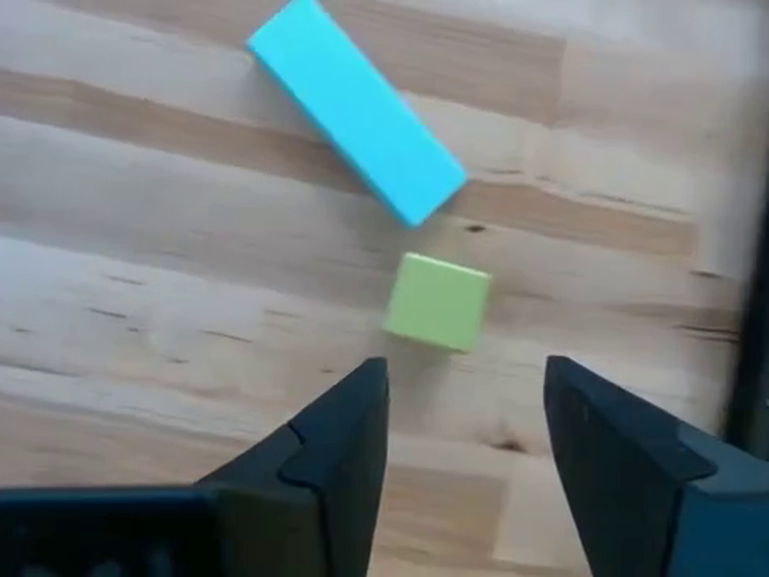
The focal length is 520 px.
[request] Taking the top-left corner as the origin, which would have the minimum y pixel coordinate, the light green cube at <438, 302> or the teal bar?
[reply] The teal bar
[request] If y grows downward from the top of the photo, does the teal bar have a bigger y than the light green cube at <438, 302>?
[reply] No
